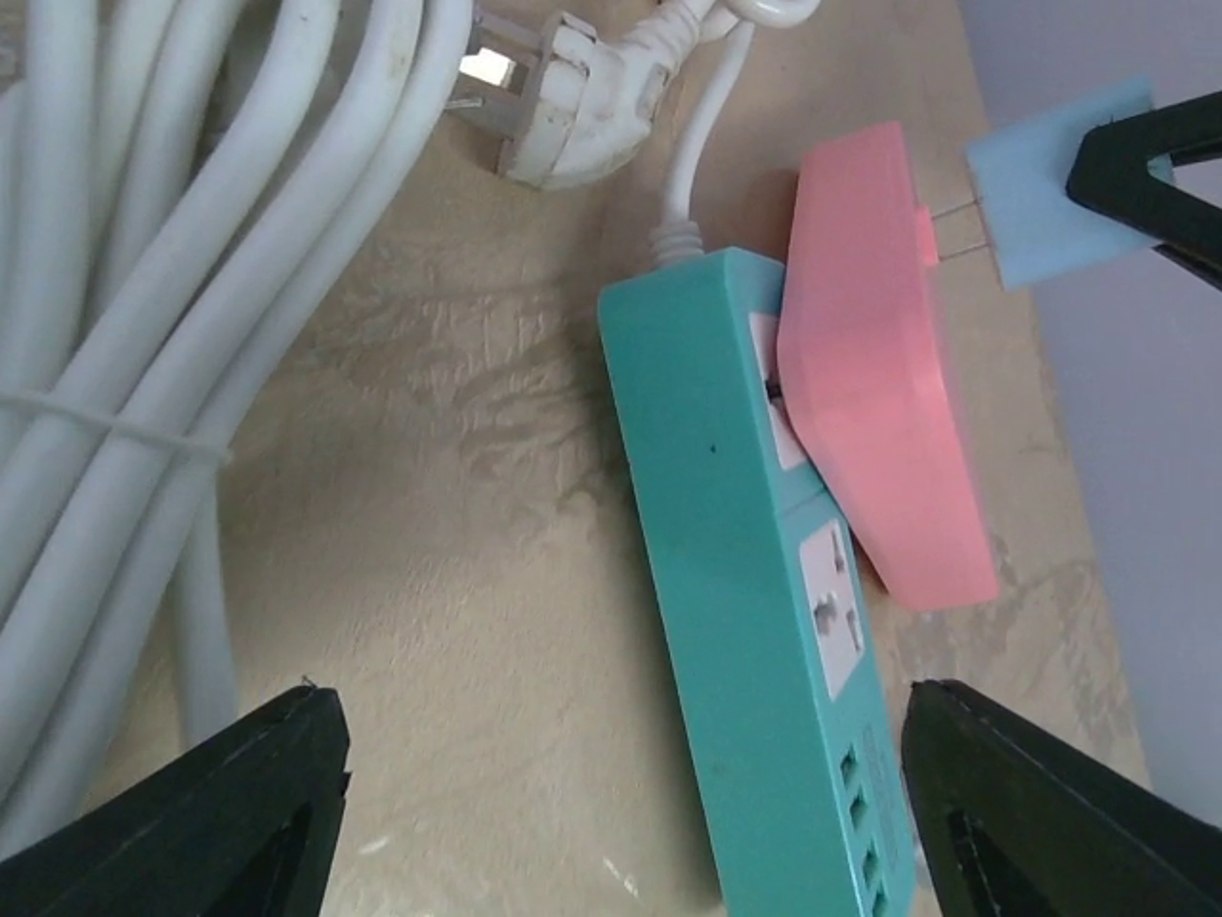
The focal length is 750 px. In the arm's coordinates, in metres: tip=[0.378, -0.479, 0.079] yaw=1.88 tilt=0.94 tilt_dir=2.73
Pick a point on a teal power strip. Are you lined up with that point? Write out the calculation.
Teal power strip: at (766, 619)
Where the gripper would land if lowered vertically: (409, 692)
Offset right in the image ≈ 0.060 m
Offset up in the image ≈ 0.013 m
Image right, in the arm's axes = (cos(yaw), sin(yaw)) = (cos(1.88), sin(1.88)) = (-0.304, 0.953)
Image up, in the arm's axes = (-sin(yaw), cos(yaw)) = (-0.953, -0.304)
Move = offset right × image right + offset up × image up = 0.060 × (-0.304, 0.953) + 0.013 × (-0.953, -0.304) = (-0.031, 0.053) m
New position = tip + move = (0.378, -0.479) + (-0.031, 0.053) = (0.347, -0.426) m
Length of the move = √((-0.031)² + 0.053²) = 0.061 m
Lined up (within 0.02 m)? 0.061 ≥ 0.02, so no
